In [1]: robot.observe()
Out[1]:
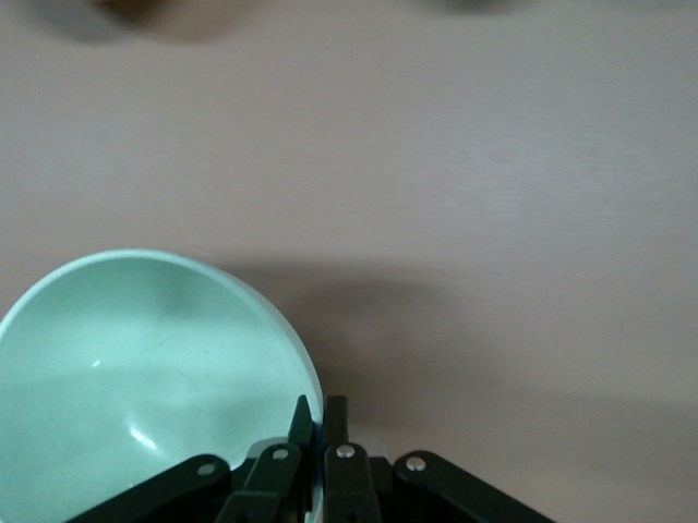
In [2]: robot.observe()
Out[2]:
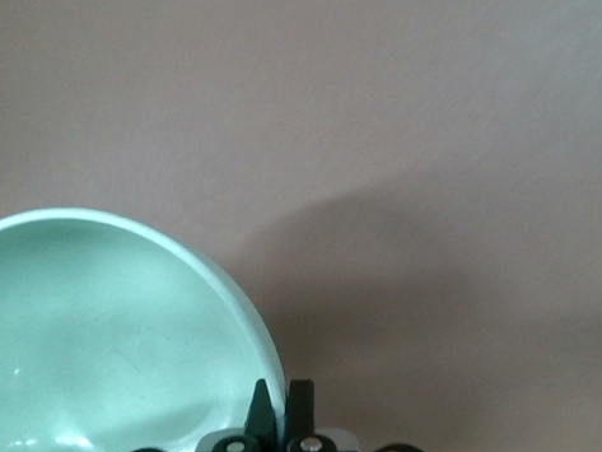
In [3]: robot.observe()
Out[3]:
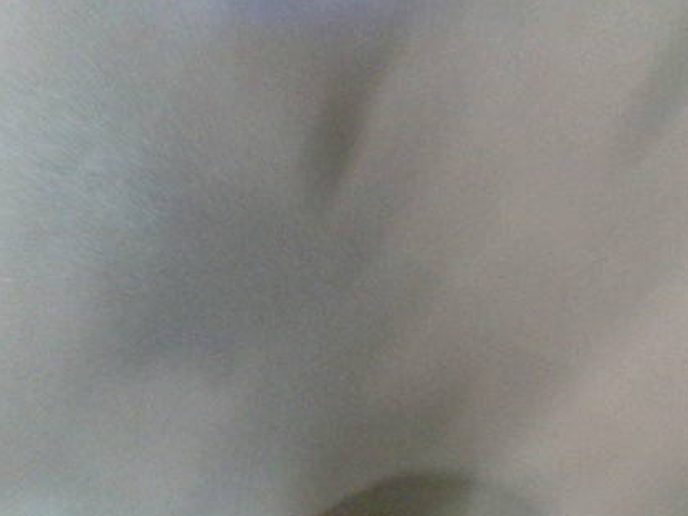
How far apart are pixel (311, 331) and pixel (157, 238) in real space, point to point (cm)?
6.7 centimeters
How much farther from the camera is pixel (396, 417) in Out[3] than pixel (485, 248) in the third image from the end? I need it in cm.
5.2 centimeters
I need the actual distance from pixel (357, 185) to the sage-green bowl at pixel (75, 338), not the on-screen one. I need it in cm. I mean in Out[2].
13.6 centimeters
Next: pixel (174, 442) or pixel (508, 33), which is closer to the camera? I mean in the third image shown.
Pixel (508, 33)
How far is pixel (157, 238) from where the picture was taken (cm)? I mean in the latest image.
22.4 centimeters
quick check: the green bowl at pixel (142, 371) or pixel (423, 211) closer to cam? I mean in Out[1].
The green bowl at pixel (142, 371)
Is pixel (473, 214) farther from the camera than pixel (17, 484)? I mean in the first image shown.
Yes
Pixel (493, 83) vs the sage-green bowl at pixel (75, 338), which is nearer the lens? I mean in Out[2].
The sage-green bowl at pixel (75, 338)
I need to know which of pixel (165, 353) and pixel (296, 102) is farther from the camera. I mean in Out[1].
Pixel (296, 102)
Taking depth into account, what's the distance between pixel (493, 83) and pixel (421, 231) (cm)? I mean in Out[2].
7.4 centimeters
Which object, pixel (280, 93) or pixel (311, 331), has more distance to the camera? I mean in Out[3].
Pixel (311, 331)
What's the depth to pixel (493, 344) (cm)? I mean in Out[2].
22.6 centimeters
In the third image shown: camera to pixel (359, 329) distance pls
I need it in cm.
25.1 centimeters
